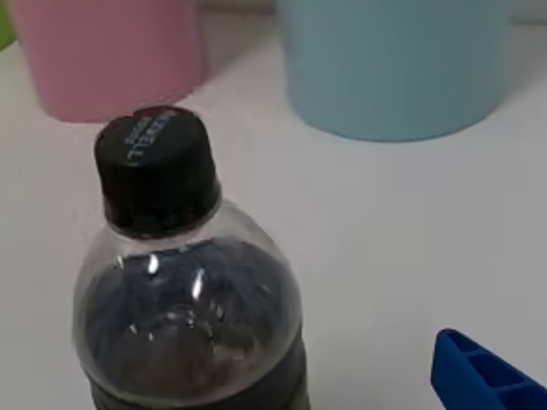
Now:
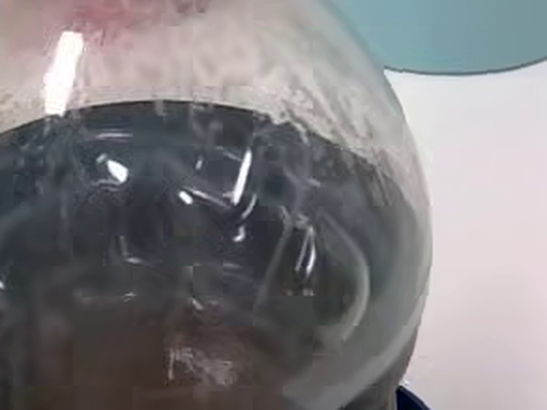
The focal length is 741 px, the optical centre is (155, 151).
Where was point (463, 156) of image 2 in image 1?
[404, 207]
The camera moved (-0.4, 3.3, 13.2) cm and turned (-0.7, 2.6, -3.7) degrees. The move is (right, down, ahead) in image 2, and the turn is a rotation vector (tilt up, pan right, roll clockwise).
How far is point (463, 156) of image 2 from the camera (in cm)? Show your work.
In image 1: (404, 207)
Lens distortion: small
Corrected for the turn = (404, 207) rotated by (0.7, -2.6, 3.7) degrees = (363, 212)
Parallax in x = 363 − 463 = -100 px
Pixels from centre = 363 − 155 = 208 px
Depth = (focal length × move right − pixels from centre × move ahead) ÷ parallax = (741 × (-0.4) − 208 × 13.2) ÷ (-100) = (-296.4 − 2745.6) ÷ (-100) = -3042 ÷ (-100) = 30.4 cm
